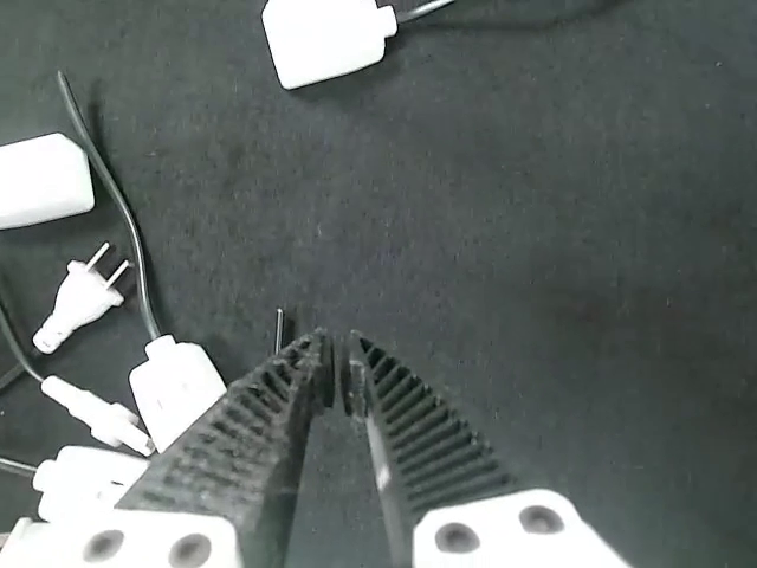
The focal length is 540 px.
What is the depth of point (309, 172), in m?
0.242
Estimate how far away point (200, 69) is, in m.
0.252
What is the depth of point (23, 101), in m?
0.254
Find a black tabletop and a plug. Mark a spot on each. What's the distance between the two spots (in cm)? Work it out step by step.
Black tabletop: pixel (568, 237), depth ≈ 23.1 cm
Plug: pixel (77, 296), depth ≈ 22.7 cm
Gap across the image ≈ 20.9 cm
Depth gap = 23.1 − 22.7 = 0.4 cm
Straight-line distance = √(gap across the image² + depth gap²) = √(20.9² + 0.4²) = 20.9 cm
